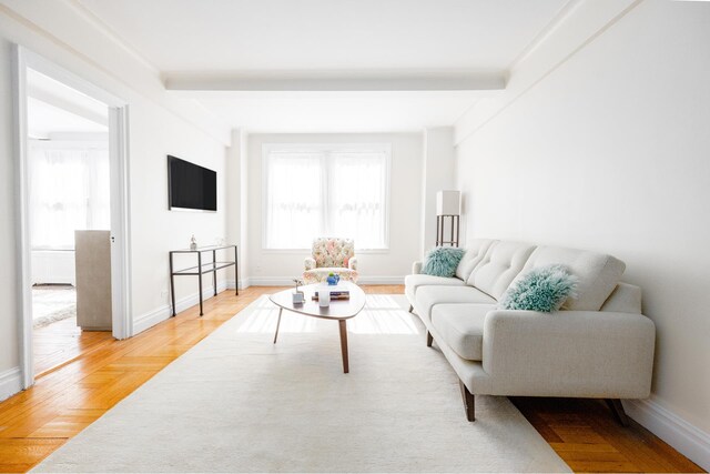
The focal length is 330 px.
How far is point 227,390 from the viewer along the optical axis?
2084 mm

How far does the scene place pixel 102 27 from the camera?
2.64 meters

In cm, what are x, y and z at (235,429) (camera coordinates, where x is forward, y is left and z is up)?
(169, 61, -98)

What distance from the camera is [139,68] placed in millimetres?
3143

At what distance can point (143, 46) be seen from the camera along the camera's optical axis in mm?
2947

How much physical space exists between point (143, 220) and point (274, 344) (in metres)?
1.82

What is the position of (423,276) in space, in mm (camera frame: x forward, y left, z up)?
(3553, -734, -430)

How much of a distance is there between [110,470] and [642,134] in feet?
10.0

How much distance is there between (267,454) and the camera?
1501 mm

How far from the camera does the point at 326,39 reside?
2.80 m

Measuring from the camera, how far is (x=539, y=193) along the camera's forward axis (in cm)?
283

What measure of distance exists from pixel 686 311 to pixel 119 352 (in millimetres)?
3733

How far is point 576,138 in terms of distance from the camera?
93.0 inches

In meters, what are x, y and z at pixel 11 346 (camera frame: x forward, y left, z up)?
(2.02, 2.10, -0.67)

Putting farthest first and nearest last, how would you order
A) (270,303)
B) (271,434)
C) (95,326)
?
(270,303) → (95,326) → (271,434)

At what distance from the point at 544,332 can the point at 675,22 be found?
1.65 m

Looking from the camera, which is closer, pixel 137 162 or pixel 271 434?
pixel 271 434

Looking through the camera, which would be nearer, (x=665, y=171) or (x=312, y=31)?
(x=665, y=171)

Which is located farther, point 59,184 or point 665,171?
point 59,184

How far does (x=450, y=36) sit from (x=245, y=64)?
1967 mm

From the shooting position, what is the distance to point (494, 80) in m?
3.46

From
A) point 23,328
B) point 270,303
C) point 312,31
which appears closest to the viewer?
point 23,328

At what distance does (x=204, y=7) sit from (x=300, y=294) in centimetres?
224
